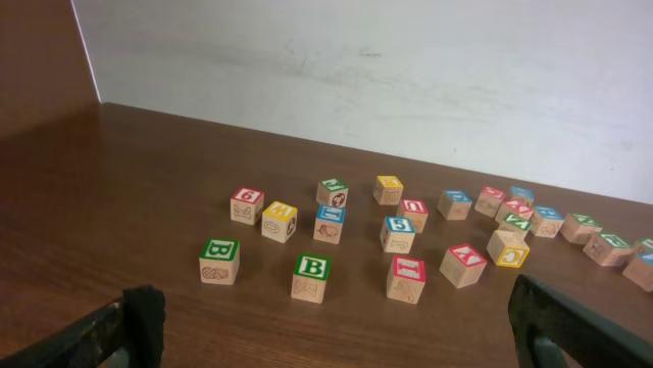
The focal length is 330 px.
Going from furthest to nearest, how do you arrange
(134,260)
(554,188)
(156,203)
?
(554,188) > (156,203) > (134,260)

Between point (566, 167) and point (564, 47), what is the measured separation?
0.207m

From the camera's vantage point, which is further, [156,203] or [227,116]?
[227,116]

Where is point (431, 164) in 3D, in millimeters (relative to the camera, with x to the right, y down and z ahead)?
(194, -38, 616)

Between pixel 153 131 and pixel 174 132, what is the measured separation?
0.036 metres

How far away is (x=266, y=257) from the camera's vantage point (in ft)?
1.148

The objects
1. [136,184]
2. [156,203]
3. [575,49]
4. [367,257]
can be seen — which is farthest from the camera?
[575,49]

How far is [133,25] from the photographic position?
591 mm

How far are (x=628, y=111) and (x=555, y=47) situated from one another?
16.4cm

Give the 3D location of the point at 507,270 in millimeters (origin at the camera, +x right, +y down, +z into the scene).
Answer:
(210, 100, 382)

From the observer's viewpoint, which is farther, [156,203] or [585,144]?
[585,144]

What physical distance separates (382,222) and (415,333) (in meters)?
0.164

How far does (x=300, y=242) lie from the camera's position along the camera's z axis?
376 mm

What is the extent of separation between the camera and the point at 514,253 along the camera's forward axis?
1.241 feet

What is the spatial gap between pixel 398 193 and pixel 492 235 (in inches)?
5.07

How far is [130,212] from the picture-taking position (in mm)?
383

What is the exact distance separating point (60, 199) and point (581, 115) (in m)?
0.756

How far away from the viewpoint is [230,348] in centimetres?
25.8

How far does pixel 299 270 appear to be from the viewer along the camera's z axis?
0.298m

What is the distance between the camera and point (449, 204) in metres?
0.452

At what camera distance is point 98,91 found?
665 mm

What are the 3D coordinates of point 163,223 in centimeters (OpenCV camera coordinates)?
(-18.6, 4.4, 37.5)

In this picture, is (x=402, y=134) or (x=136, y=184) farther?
(x=402, y=134)
